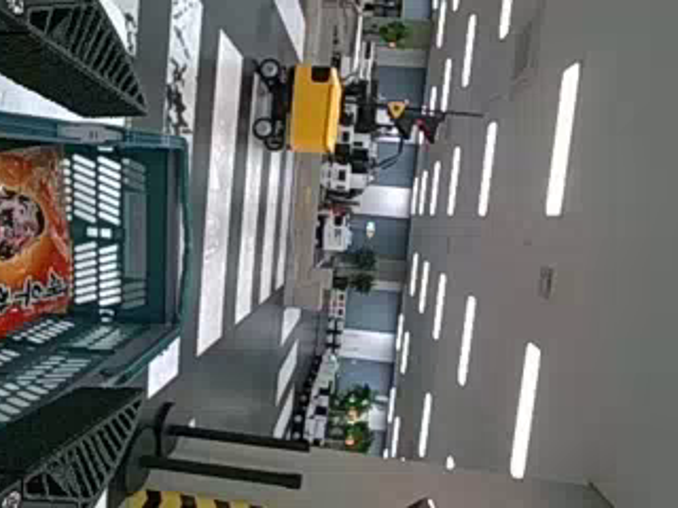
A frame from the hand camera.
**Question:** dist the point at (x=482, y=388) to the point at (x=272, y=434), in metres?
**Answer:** 3.286

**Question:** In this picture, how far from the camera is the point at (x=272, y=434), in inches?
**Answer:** 274.7

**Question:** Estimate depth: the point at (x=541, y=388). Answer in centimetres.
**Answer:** 390.1

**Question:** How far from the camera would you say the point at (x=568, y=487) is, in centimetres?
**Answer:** 291.4

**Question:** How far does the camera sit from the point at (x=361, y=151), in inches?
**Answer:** 383.7

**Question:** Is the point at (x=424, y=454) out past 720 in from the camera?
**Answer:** no

